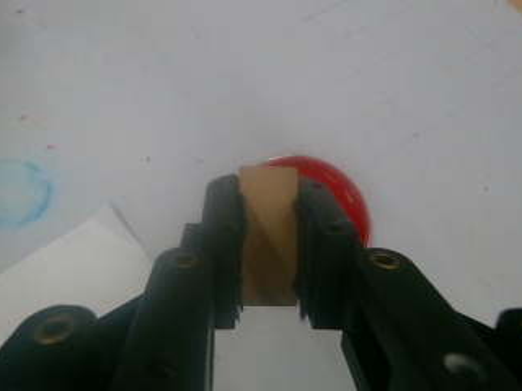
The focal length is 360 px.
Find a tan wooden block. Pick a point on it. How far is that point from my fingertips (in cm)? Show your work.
Where the fingertips would meet: pixel (264, 216), depth: about 11.2 cm
Tan wooden block: pixel (268, 237), depth: about 9.3 cm
Forward = object depth - fingertip depth = 9.3 - 11.2 = -1.9 cm
Right of the fingertips: about 0.0 cm
Down from the fingertips: about 0.4 cm
Total distance = sqrt(forward^2 + right^2 + down^2) = sqrt((-1.9)^2 + 0.0^2 + 0.4^2) = 1.9 cm
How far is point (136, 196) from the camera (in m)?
0.21
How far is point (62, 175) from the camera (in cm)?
21.1
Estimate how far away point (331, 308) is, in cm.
7.9
